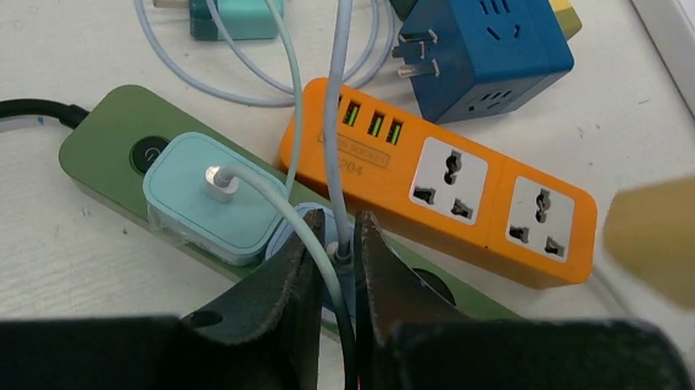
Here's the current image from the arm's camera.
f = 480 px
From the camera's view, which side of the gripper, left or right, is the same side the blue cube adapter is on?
right
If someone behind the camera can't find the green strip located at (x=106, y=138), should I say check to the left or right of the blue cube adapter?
left
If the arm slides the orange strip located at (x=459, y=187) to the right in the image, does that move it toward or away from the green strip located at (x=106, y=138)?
away from
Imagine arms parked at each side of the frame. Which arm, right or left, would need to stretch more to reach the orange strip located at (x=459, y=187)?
left
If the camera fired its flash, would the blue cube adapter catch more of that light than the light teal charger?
no
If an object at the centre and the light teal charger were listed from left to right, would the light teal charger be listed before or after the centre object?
before
